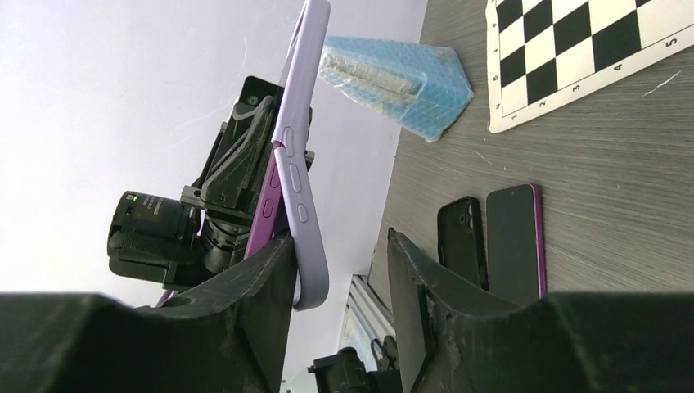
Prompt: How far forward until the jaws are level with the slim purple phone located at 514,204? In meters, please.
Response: Looks like 0.148m.

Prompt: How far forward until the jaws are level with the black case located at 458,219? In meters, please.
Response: Looks like 0.191m.

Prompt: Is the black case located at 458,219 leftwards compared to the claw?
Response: no

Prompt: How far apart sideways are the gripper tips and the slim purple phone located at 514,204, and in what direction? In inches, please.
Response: Just about 6.9in to the right.

